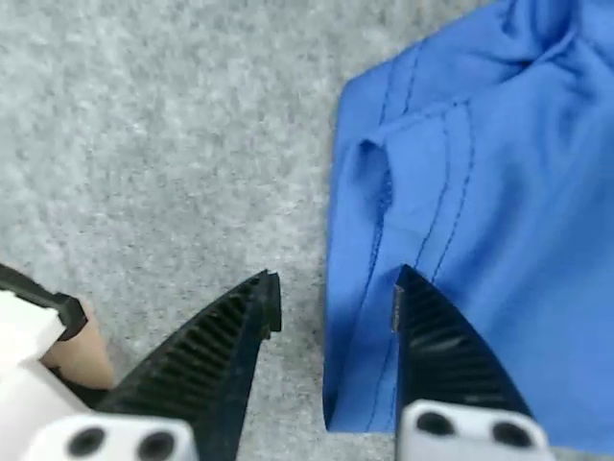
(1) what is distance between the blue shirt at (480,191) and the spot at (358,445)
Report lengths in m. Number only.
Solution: 0.118
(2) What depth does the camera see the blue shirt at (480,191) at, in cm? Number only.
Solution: 10.9
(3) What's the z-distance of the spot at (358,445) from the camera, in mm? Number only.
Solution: 174
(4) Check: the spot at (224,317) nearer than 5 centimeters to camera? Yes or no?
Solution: no
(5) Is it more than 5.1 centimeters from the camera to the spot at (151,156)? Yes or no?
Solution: yes
